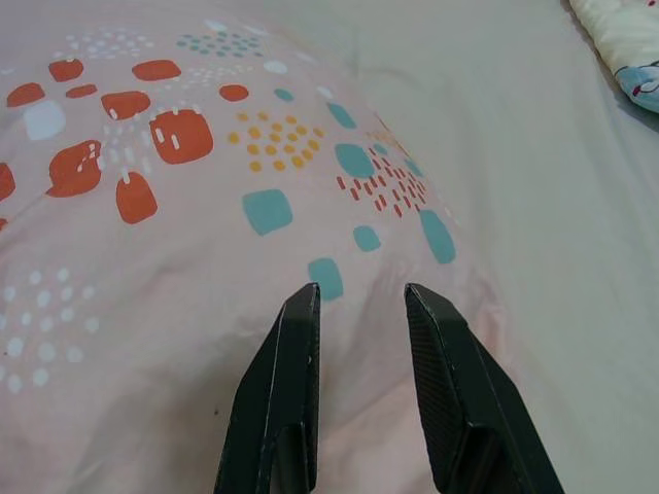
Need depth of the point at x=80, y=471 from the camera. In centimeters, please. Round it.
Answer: Approx. 18 cm
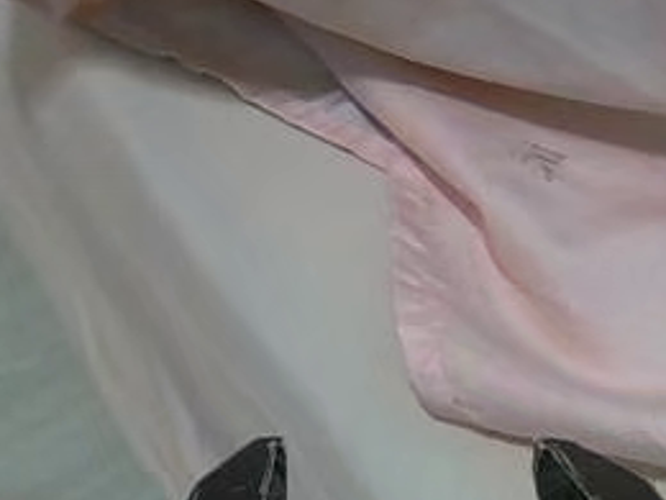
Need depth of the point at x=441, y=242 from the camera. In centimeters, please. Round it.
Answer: Approx. 24 cm
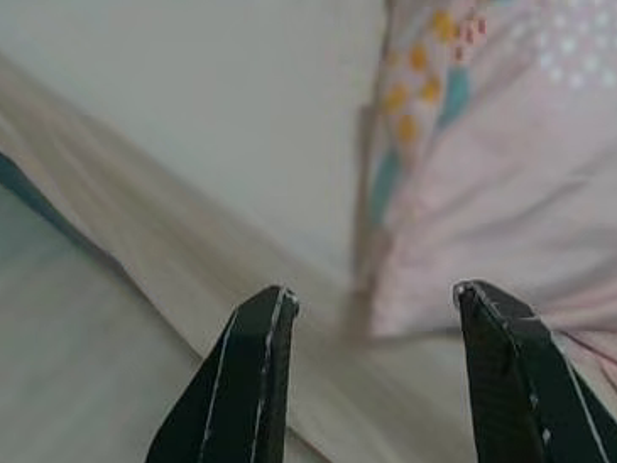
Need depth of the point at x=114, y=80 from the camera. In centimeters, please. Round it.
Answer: Approx. 53 cm
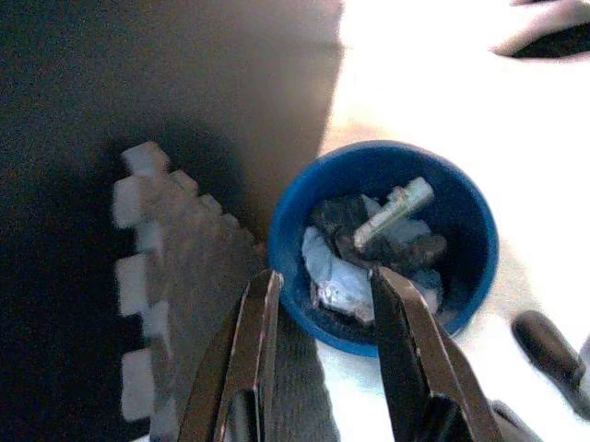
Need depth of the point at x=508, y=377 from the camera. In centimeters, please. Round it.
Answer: Approx. 60 cm
